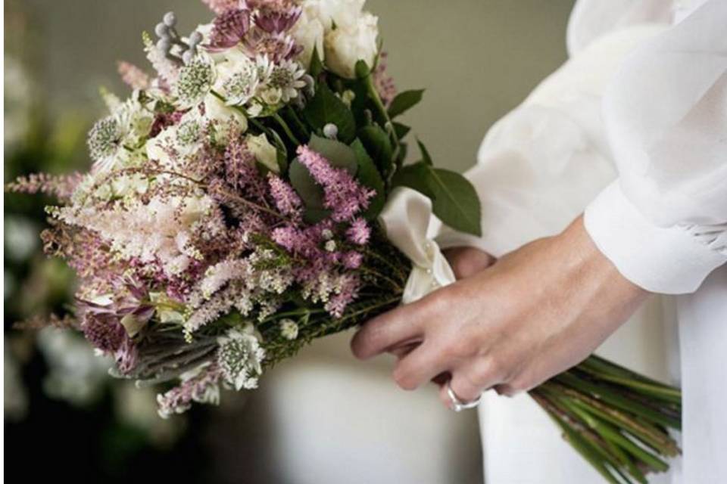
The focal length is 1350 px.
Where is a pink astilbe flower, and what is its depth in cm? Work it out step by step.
Position in the image: (335, 186)
Edges: (299, 146), (360, 211)
Size in the image = sqrt((360 - 299)**2 + (211 - 146)**2) = 89 px
Real size ~ 4.2 cm
Depth = focal length * real size / size in the image = 1350 * 4.2 / 89 = 63.7 cm
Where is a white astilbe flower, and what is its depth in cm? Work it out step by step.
Position in the image: (146, 228)
Edges: (52, 214), (208, 221)
Size in the image = sqrt((208 - 52)**2 + (221 - 214)**2) = 156 px
Real size ~ 7.1 cm
Depth = focal length * real size / size in the image = 1350 * 7.1 / 156 = 61.4 cm
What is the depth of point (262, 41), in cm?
62.2
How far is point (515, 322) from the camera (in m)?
0.68
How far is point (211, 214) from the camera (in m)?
0.62
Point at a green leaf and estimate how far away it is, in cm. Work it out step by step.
Position in the image: (444, 195)
Edges: (404, 166), (480, 221)
Size in the image = sqrt((480 - 404)**2 + (221 - 166)**2) = 94 px
Real size ~ 5.0 cm
Depth = focal length * real size / size in the image = 1350 * 5.0 / 94 = 71.8 cm
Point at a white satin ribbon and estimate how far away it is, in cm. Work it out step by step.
Position in the image: (416, 241)
Edges: (399, 187), (431, 291)
Size in the image = sqrt((431 - 399)**2 + (291 - 187)**2) = 109 px
Real size ~ 5.8 cm
Depth = focal length * real size / size in the image = 1350 * 5.8 / 109 = 71.8 cm
